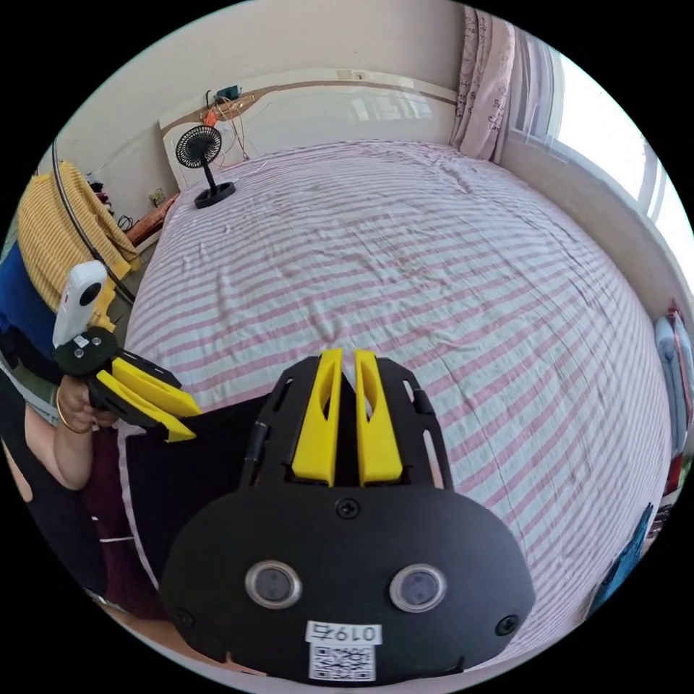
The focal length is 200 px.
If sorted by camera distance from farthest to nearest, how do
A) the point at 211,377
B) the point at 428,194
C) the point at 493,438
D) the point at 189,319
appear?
the point at 428,194
the point at 189,319
the point at 211,377
the point at 493,438

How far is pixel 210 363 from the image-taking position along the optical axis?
32.6cm

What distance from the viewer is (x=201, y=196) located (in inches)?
28.34

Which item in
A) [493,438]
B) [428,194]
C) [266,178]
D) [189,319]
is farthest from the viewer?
[266,178]

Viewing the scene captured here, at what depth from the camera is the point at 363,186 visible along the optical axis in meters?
0.663

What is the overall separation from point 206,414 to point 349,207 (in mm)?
688

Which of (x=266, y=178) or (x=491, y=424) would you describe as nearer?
(x=491, y=424)

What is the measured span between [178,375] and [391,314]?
43.0 centimetres

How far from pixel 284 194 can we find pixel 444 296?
2.492ft

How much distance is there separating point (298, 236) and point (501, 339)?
0.547 meters

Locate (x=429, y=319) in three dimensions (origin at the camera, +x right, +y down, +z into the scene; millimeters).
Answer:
(143, -65, 353)

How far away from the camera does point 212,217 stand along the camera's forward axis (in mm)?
623

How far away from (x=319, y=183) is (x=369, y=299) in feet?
2.382

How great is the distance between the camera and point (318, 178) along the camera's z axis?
0.721 metres

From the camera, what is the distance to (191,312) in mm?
387

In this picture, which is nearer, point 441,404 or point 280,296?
point 441,404

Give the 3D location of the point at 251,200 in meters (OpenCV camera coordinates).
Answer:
(-0.424, -0.653, 0.659)

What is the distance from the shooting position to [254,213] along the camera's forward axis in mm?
594

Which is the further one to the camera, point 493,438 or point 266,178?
point 266,178

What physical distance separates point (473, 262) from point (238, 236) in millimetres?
690

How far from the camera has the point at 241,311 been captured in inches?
14.98

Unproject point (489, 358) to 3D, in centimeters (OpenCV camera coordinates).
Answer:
(24.1, 0.6, 30.9)

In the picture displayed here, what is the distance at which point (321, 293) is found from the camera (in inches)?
15.40
